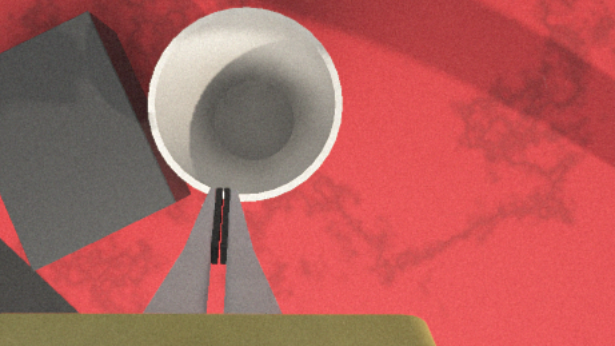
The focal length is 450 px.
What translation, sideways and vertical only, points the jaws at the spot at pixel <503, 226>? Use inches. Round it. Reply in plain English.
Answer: It needs 7 inches to the right and 4 inches down.
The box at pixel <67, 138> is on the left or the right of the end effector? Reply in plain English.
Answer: From what I can see, left.
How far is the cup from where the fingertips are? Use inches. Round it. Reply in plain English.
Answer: It's 6 inches.
